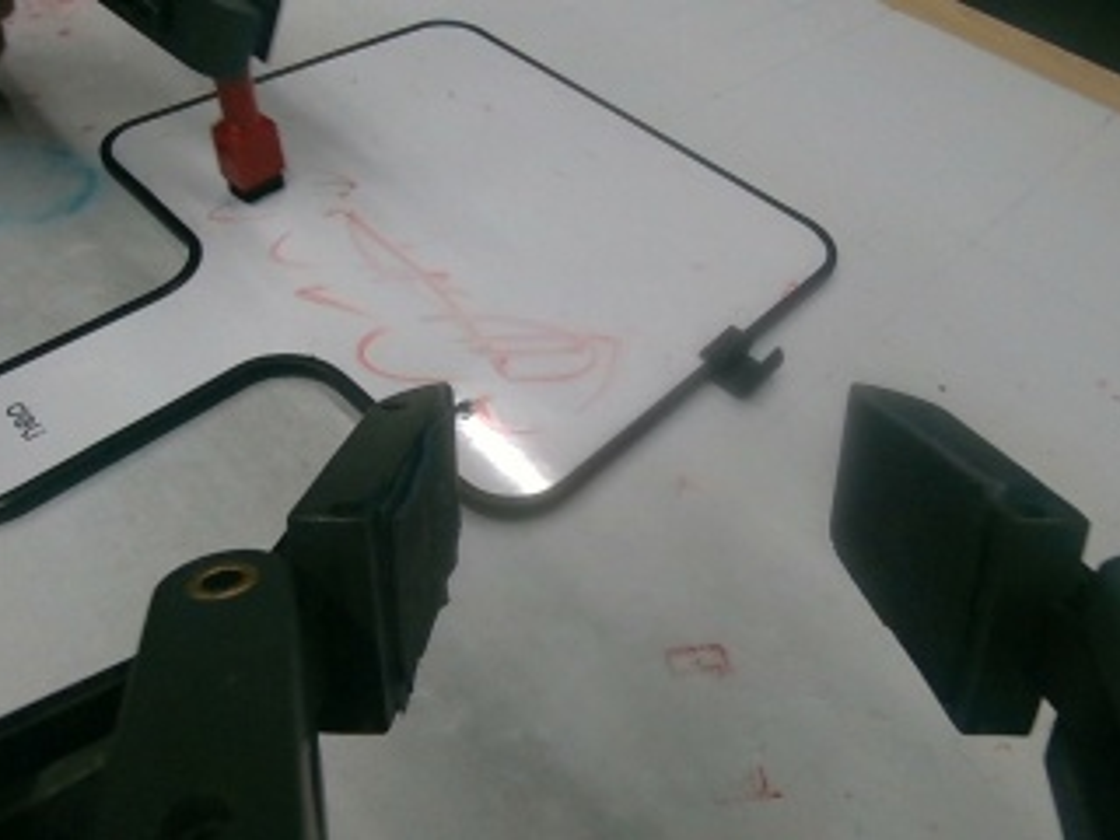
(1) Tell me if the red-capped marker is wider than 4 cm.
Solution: no
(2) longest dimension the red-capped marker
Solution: 3.7 cm
